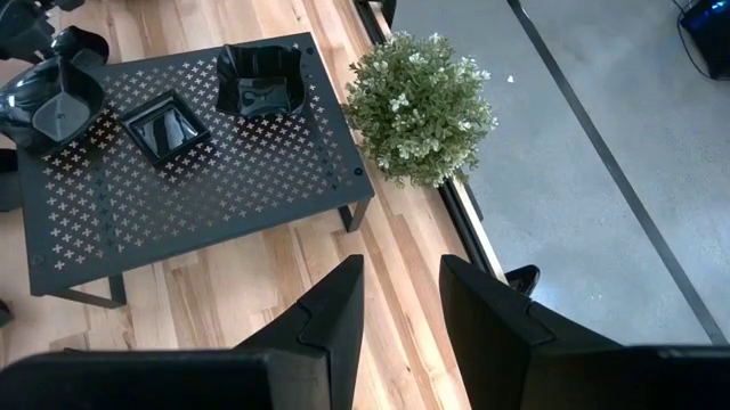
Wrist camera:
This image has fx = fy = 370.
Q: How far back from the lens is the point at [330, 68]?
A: 25.1 inches.
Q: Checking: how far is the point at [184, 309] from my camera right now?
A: 18.3 inches, roughly.
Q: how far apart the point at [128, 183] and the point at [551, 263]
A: ~59.4 inches
